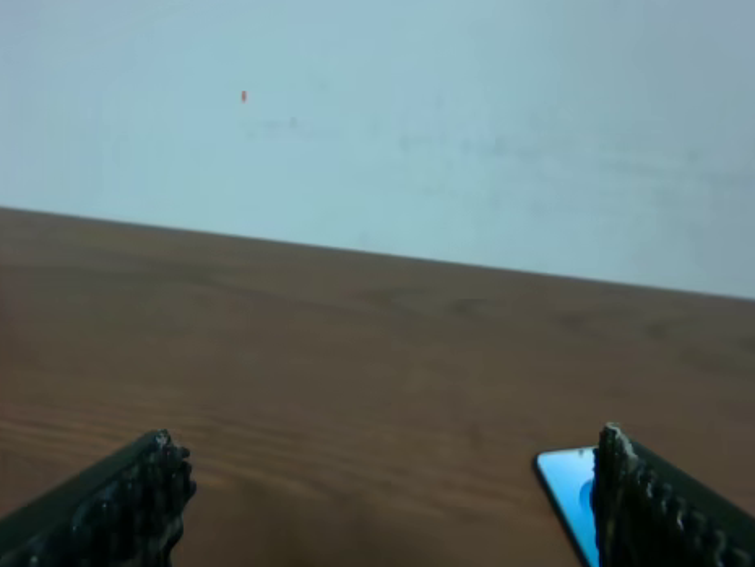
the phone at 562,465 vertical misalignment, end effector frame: down by 0.201 m
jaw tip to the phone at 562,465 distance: 0.305 m
